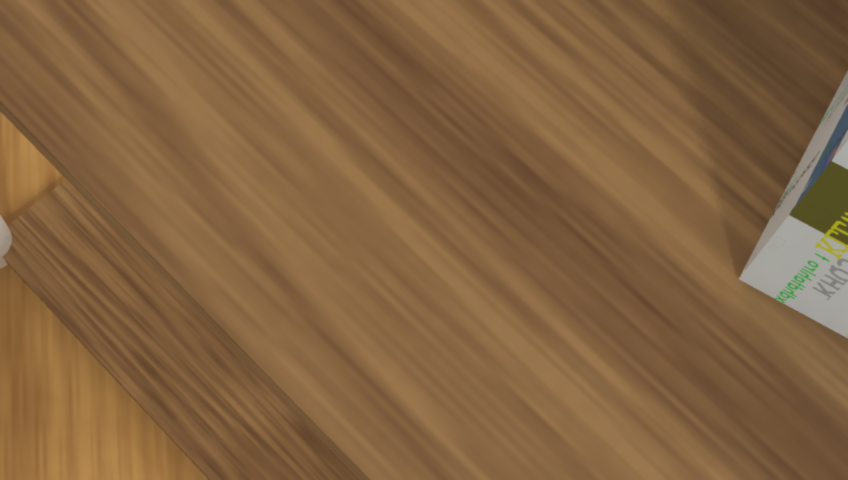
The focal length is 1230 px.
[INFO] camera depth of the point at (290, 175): 21.4 centimetres
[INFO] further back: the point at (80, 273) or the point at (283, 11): The point at (80, 273)
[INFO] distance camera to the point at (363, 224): 21.1 centimetres
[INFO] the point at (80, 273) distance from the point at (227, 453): 9.5 centimetres
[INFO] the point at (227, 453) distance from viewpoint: 46.7 centimetres
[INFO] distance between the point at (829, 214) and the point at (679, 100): 5.1 centimetres
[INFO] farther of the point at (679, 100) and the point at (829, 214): The point at (679, 100)
